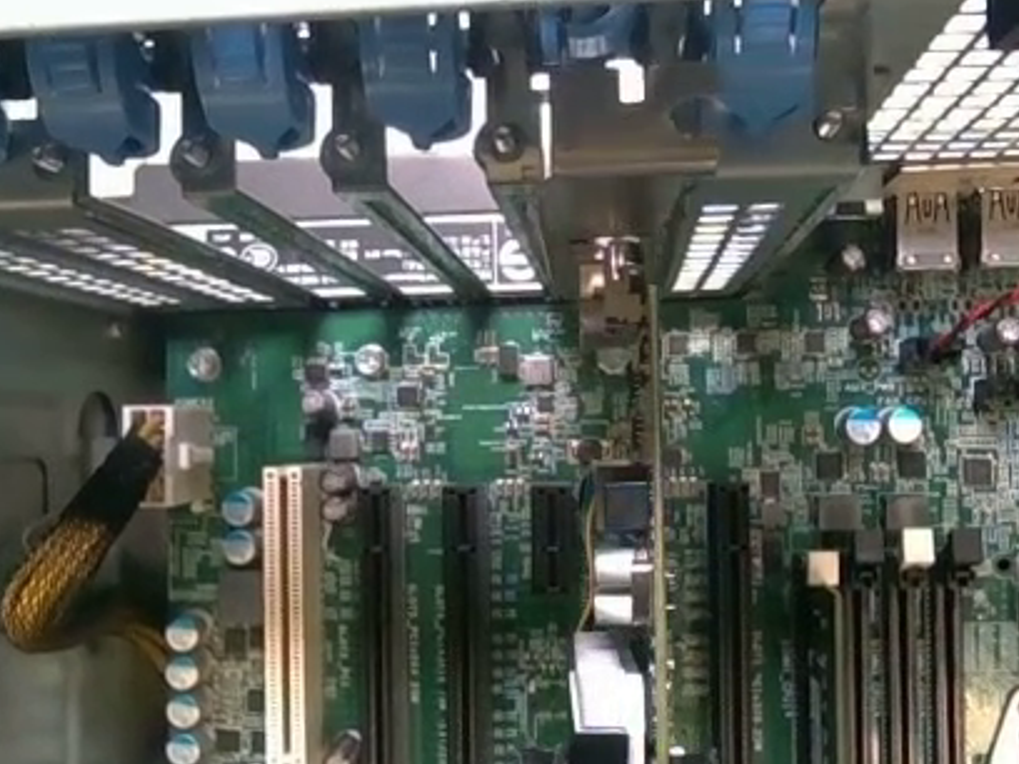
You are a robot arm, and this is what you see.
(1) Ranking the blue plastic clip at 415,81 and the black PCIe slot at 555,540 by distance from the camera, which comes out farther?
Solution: the black PCIe slot
